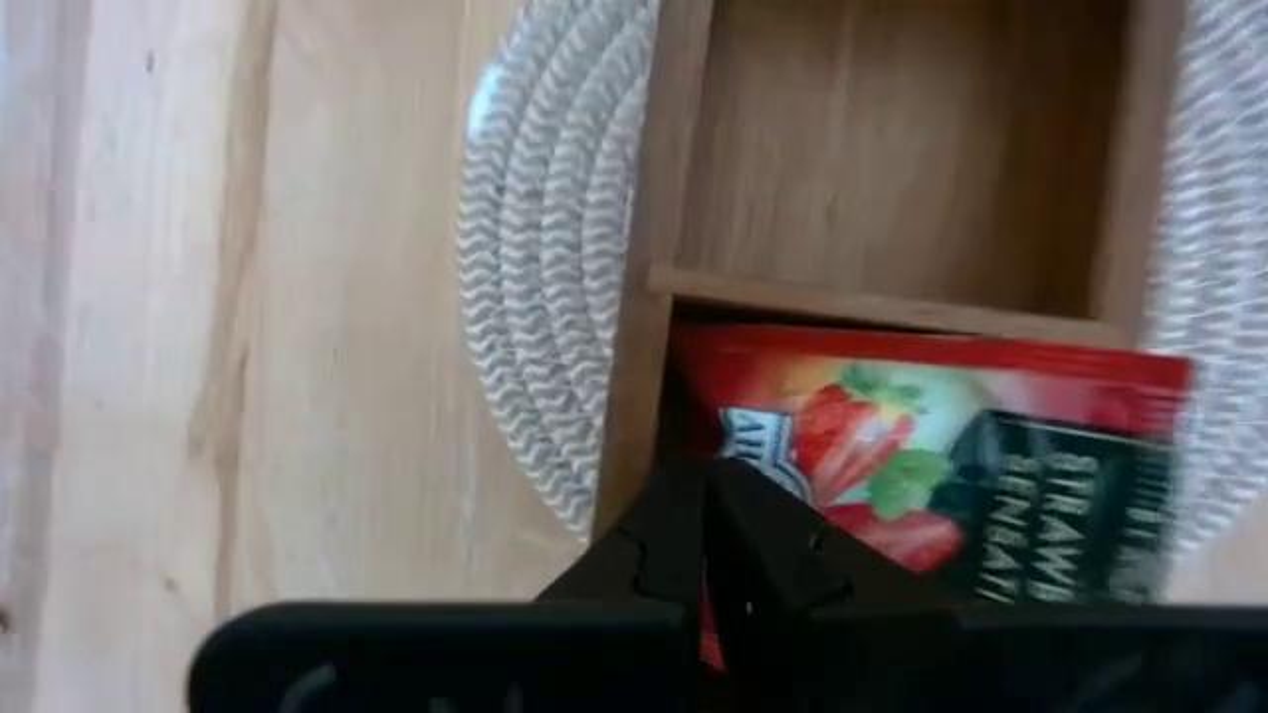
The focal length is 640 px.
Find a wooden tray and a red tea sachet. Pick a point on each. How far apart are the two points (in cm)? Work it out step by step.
Wooden tray: pixel (902, 147), depth ≈ 11.9 cm
Red tea sachet: pixel (932, 476), depth ≈ 9.1 cm
Gap across the image ≈ 5.7 cm
Depth gap = 11.9 − 9.1 = 2.8 cm
Straight-line distance = √(gap across the image² + depth gap²) = √(5.7² + 2.8²) = 6.4 cm
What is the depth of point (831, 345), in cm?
9.3
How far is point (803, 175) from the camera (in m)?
0.119
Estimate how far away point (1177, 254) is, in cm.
14.8
